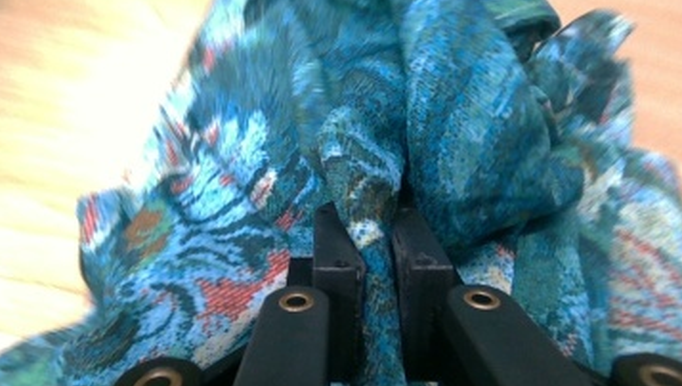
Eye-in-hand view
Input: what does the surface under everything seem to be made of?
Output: light wood, or something that looks like it
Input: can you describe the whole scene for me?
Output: a black gripper has a bunched-up patterned cloth pinched between its fingers. the cloth is mostly teal and blue with patches of red and white, and it's spread over a pale, wood-like surface. parts of the picture are a bit blurry.
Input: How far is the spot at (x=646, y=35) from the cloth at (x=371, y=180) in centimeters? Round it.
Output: around 15 cm
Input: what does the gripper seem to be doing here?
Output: gripping a piece of fabric, maybe to lift or fold it
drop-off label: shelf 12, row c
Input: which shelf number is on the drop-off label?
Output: shelf 12
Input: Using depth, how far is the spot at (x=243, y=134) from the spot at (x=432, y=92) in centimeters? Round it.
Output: around 6 cm
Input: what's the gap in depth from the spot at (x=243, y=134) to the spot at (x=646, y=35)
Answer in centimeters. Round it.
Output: around 5 cm
